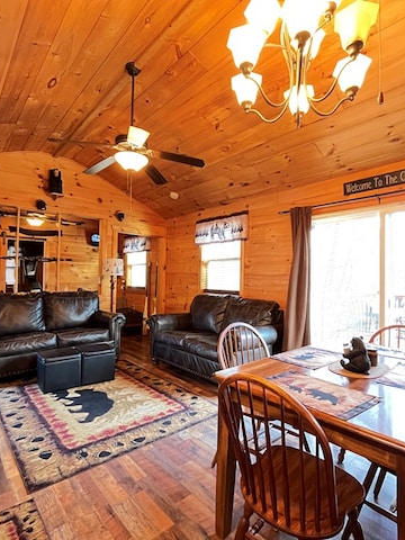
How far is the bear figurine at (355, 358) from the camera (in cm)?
168.0
